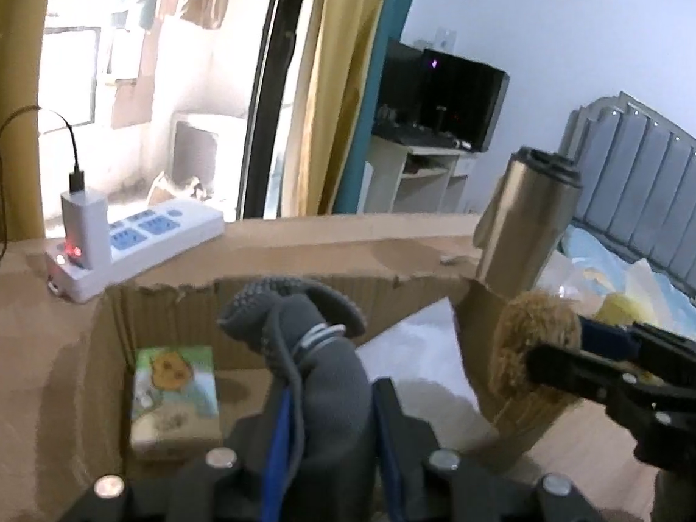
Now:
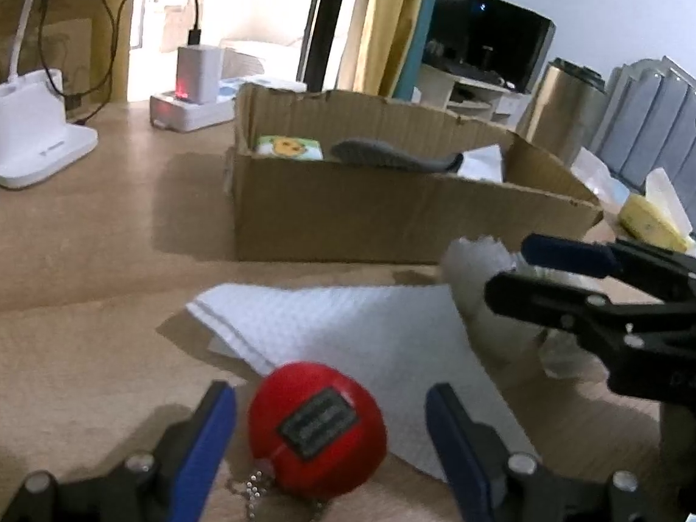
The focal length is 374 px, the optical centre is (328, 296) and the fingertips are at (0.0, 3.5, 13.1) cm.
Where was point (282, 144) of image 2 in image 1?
[164, 366]
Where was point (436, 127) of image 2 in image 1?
[367, 295]
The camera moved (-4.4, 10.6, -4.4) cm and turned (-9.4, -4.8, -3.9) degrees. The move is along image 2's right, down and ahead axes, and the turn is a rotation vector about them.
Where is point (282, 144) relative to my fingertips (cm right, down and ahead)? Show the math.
In image 1: (164, 366)
Lens distortion: too large to triangulate
Depth by eye: about 24.4 cm
Right of the camera: about -3.2 cm
Down from the camera: about -10.6 cm
Offset = (right, down, depth) - fingertips = (-3.2, -10.6, 24.4) - (0.0, 3.5, 13.1) = (-3.2, -14.1, 11.3) cm
Between the fingers? no
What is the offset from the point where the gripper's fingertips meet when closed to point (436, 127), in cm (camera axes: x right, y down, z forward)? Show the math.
In image 1: (367, 295)
Lens distortion: too large to triangulate
Depth by eye: about 28.3 cm
Right of the camera: about 9.1 cm
Down from the camera: about -14.2 cm
Offset = (right, down, depth) - fingertips = (9.1, -14.2, 28.3) - (0.0, 3.5, 13.1) = (9.1, -17.7, 15.2) cm
Between the fingers? no
